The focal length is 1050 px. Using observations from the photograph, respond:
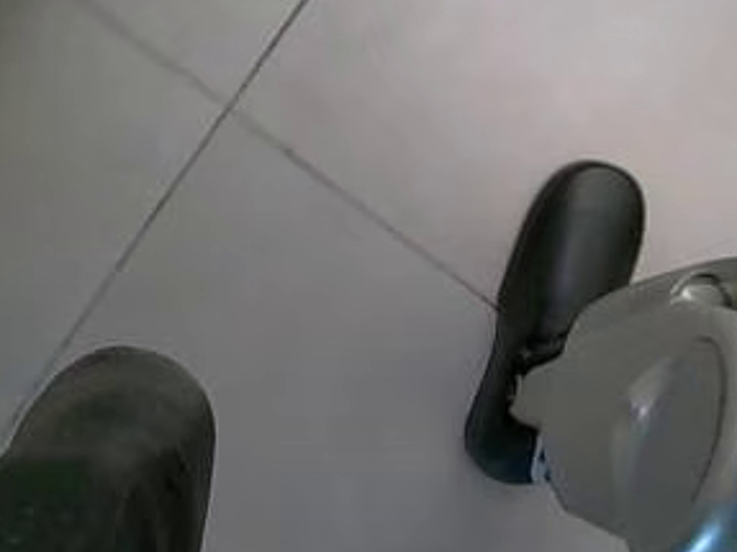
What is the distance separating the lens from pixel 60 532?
0.224ft

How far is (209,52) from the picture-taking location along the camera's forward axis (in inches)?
23.99

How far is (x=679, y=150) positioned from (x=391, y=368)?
0.210 meters

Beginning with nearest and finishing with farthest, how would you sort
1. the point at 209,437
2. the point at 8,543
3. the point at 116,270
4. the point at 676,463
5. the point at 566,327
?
1. the point at 8,543
2. the point at 209,437
3. the point at 676,463
4. the point at 566,327
5. the point at 116,270

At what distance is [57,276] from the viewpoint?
0.629 meters

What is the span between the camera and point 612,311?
0.374 m

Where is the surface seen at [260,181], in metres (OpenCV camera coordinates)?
(-0.061, -0.054, 0.613)

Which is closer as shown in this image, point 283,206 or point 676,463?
point 676,463

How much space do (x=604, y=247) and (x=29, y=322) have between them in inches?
13.25

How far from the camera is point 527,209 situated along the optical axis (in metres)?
0.600

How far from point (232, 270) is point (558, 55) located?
22.4 cm

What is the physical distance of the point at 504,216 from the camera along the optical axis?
60.6 centimetres

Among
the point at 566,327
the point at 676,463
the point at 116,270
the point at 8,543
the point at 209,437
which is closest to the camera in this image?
the point at 8,543

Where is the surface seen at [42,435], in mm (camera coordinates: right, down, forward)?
(-25, 12, 82)

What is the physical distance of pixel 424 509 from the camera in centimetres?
63.1

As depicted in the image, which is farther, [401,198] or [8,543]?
[401,198]

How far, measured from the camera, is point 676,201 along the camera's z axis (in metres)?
0.600

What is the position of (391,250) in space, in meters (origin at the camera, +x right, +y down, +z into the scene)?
(0.014, -0.014, 0.614)

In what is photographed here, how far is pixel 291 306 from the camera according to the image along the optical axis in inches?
24.49

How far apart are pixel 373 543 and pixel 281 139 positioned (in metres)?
0.248

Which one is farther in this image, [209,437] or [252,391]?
[252,391]

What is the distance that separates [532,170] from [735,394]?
1.180 feet

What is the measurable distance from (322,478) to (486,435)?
109mm
